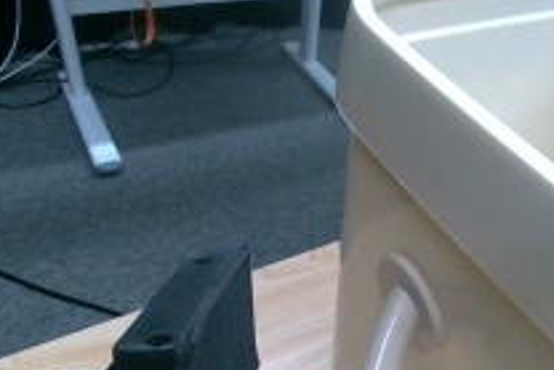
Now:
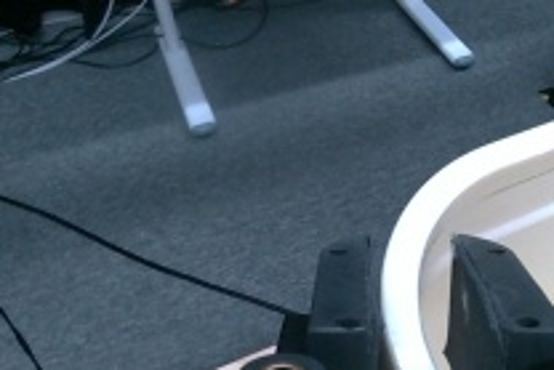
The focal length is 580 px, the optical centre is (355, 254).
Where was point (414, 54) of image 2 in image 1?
[314, 110]
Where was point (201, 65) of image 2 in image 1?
[106, 110]
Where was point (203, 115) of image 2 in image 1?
[109, 154]
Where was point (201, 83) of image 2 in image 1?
[106, 126]
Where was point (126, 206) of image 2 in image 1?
[25, 238]
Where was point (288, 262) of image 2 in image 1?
hidden
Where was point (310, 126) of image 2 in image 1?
[216, 168]
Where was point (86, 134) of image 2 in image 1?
out of view
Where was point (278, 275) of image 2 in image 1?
hidden
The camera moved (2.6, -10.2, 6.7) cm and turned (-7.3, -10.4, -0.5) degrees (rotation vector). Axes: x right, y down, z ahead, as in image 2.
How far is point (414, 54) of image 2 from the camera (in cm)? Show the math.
Match in image 1: (314, 110)
Lens distortion: small
Without the rotation = (314, 110) rotated by (7.3, 10.4, 0.5) degrees = (422, 28)
Parallax in y = 28 - 54 = -26 px
Pixels from centre = 28 - 254 = -226 px
Depth = (focal length * move down - pixels from centre * move ahead) / parallax = (580 * (-10.2) - (-226) * 6.7) / (-26) = (-5916 - (-1514.2)) / (-26) = -4401.8 / (-26) = 169.3 cm
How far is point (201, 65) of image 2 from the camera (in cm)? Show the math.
Match in image 1: (106, 110)
Lens distortion: small
Without the rotation = (106, 110) rotated by (7.3, 10.4, 0.5) degrees = (217, 38)
Parallax in y = 38 - 65 = -27 px
Pixels from centre = 38 - 254 = -216 px
Depth = (focal length * move down - pixels from centre * move ahead) / parallax = (580 * (-10.2) - (-216) * 6.7) / (-27) = (-5916 - (-1447.2)) / (-27) = -4468.8 / (-27) = 165.5 cm
